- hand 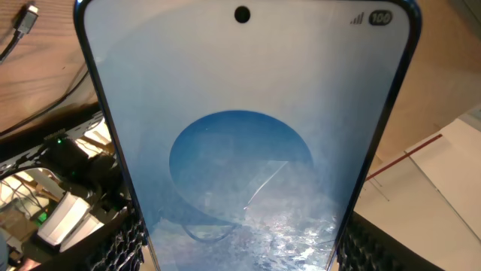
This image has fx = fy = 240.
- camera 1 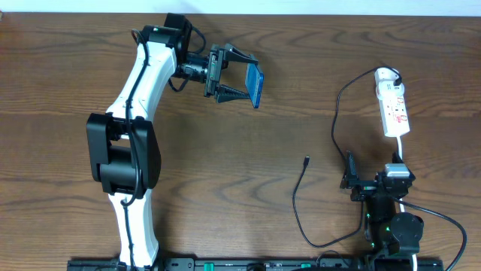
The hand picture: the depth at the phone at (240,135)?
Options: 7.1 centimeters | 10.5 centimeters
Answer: 7.1 centimeters
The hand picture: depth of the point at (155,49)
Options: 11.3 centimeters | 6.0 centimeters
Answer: 6.0 centimeters
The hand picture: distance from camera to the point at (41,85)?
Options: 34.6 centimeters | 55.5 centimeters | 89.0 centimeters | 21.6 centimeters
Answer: 34.6 centimeters
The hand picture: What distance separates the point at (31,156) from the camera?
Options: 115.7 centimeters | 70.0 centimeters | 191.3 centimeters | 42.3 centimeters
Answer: 42.3 centimeters
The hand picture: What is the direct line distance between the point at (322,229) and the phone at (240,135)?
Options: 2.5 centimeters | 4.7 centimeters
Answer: 4.7 centimeters
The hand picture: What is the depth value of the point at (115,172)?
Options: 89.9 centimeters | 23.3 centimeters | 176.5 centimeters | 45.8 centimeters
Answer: 45.8 centimeters
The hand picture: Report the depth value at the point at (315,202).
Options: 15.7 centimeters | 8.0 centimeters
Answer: 8.0 centimeters
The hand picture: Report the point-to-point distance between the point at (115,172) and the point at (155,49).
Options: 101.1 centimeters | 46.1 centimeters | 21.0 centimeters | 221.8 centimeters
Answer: 46.1 centimeters
